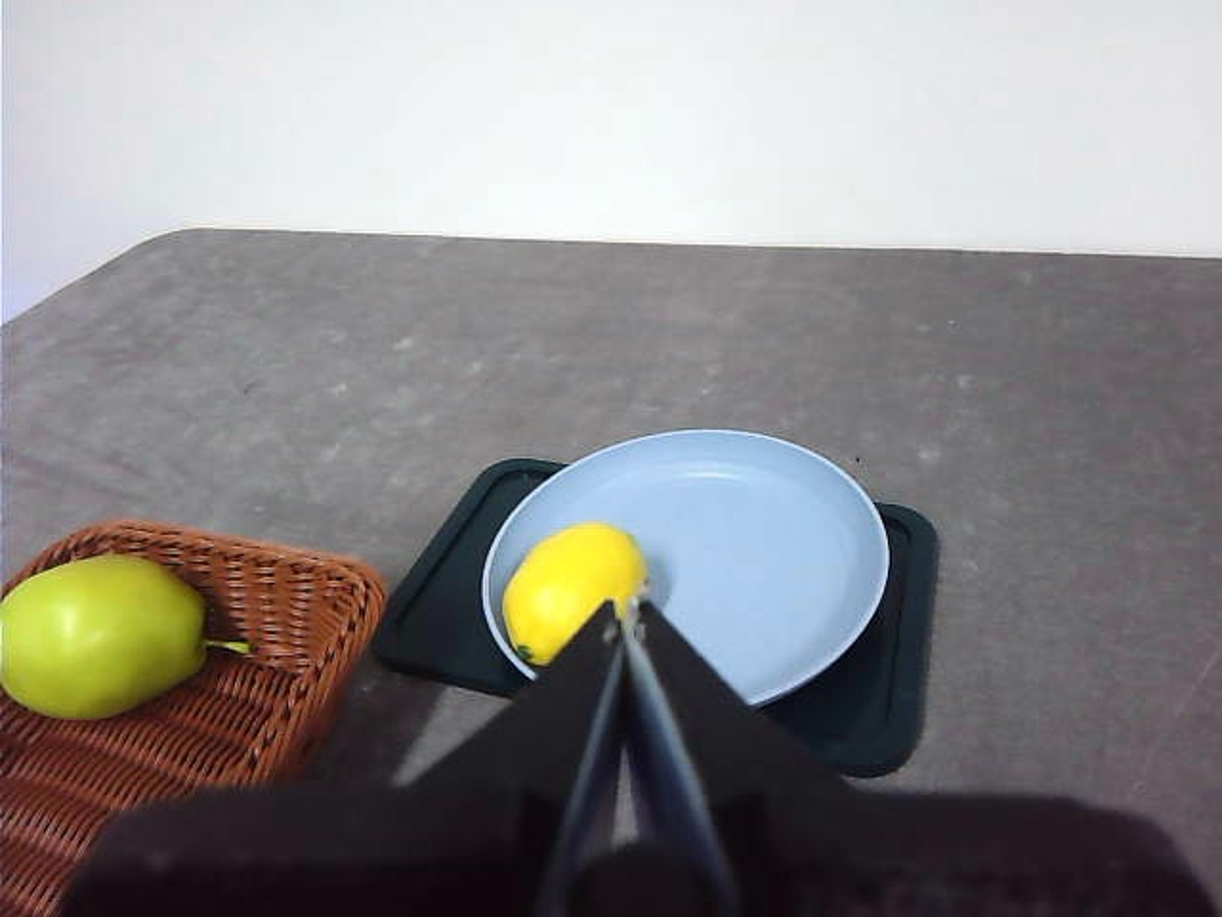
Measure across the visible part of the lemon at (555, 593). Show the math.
Real size: about 7.0 cm
Opposite edges: (506, 626), (634, 542)
Size in the image = sqrt((634 - 506)^2 + (626 - 542)^2) = 153 px
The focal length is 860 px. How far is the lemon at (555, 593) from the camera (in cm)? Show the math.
Distance = focal length * real size / size in the image = 860 * 7.0 / 153 = 39.3 cm
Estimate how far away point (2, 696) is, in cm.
42.6
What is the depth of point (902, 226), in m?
0.72
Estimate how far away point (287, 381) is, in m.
0.68
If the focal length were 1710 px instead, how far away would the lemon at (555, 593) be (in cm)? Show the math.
Distance = focal length * real size / size in the image = 1710 * 7.0 / 153 = 78.2 cm
